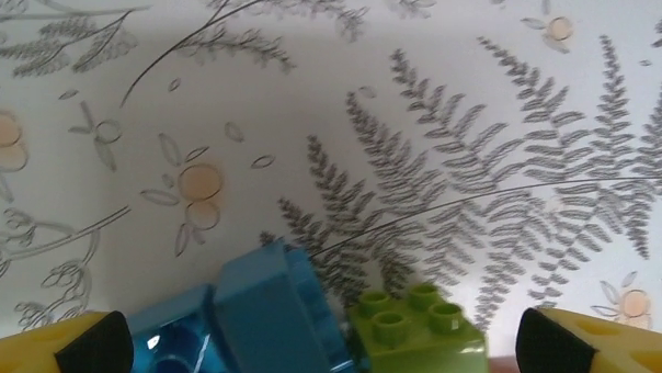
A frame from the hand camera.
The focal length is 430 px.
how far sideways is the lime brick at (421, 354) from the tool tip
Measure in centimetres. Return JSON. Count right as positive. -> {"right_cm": 2.6}
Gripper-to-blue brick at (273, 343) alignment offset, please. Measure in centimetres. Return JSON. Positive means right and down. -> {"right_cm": -1.2, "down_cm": 1.0}
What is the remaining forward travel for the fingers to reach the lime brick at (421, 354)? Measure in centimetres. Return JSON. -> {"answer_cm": 1.1}
